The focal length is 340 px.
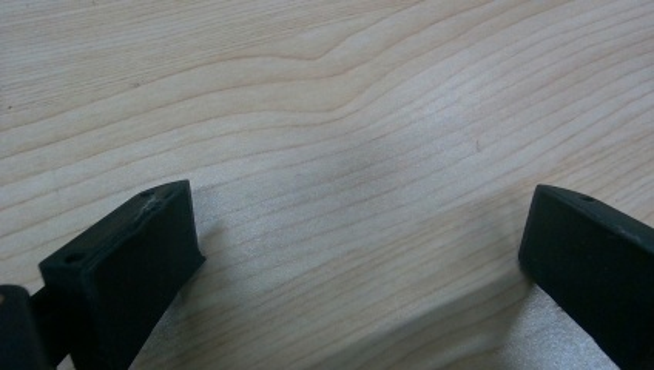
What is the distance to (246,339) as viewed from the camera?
0.087 meters

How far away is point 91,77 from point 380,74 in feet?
0.348

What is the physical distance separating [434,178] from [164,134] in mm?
90

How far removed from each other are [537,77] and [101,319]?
149 millimetres

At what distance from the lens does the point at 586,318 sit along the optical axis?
0.069 metres

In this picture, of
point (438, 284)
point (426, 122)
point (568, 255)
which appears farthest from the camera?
point (426, 122)

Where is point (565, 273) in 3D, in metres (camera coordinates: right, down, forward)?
(0.053, 0.020, 0.073)

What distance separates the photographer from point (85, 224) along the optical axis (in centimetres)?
9.9

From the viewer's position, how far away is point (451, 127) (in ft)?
0.375

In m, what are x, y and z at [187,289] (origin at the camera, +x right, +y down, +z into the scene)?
(-0.038, 0.029, 0.092)

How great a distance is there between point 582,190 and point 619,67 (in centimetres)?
6.0

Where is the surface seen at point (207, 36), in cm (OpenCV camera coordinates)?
(-4.6, -5.8, 13.1)

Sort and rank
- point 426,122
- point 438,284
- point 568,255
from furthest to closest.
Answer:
point 426,122 > point 438,284 > point 568,255

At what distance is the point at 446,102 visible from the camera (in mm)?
119

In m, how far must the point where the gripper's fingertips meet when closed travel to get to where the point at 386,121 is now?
0.030

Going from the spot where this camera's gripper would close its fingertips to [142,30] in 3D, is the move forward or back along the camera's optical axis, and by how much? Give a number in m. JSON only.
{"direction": "forward", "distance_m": 0.019}

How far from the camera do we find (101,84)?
120mm

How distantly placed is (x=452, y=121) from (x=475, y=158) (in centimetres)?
1.6

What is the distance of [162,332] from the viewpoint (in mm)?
87

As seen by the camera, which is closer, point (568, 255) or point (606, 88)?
point (568, 255)

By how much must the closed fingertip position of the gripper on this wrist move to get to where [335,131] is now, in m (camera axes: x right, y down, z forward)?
(-0.007, -0.024, 0.000)

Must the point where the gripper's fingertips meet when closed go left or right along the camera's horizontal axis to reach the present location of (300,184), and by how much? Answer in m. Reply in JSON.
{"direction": "left", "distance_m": 0.019}

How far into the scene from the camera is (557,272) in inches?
2.98

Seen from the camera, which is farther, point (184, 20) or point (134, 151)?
point (184, 20)

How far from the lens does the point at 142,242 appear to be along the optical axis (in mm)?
64

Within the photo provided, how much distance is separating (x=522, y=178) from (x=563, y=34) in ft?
0.236

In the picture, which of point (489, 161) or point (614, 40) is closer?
point (489, 161)
